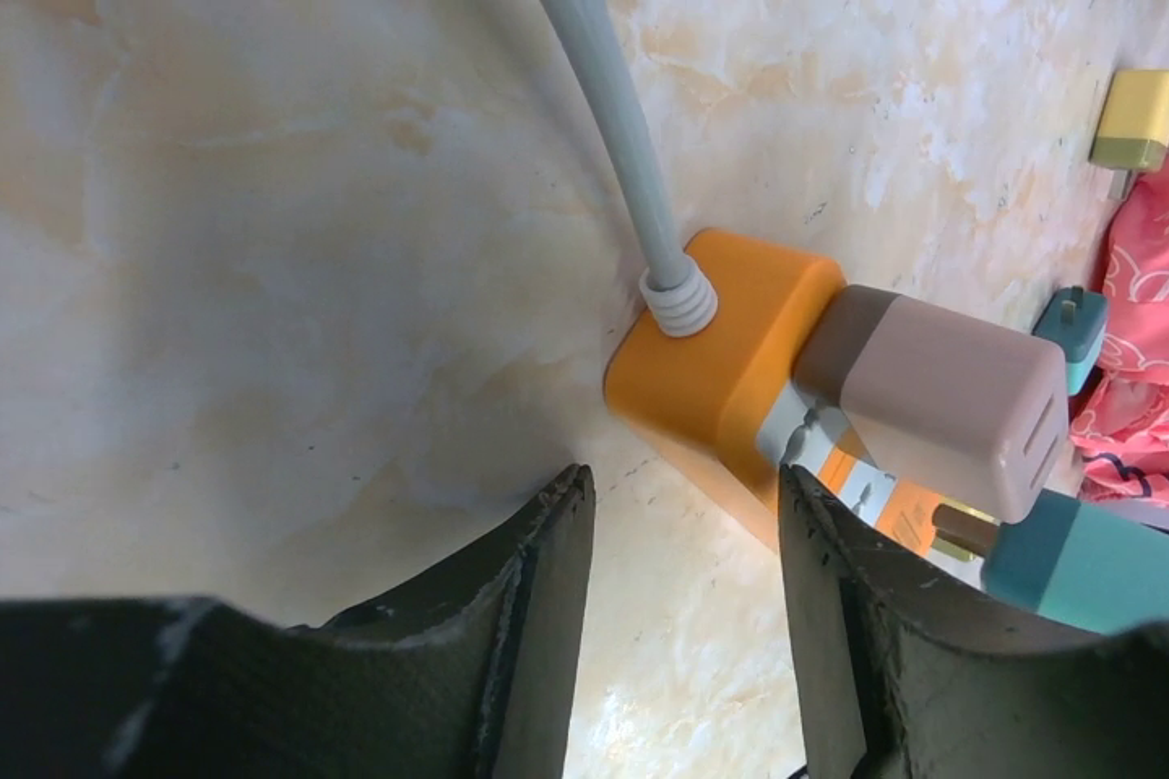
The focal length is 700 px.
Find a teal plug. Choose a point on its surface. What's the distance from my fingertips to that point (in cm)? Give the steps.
Where the fingertips would meet: at (683, 481), depth ≈ 14.9 cm
Teal plug: at (1070, 325), depth ≈ 36.9 cm
Ahead = object depth - fingertip depth = 36.9 - 14.9 = 22.0 cm
Right of the fingertips ≈ 20.5 cm
Down from the fingertips ≈ -5.3 cm
Total distance = sqrt(ahead^2 + right^2 + down^2) = sqrt(22.0^2 + 20.5^2 + (-5.3)^2) = 30.5 cm
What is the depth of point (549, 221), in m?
0.13
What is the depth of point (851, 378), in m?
0.13
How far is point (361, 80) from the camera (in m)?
0.10
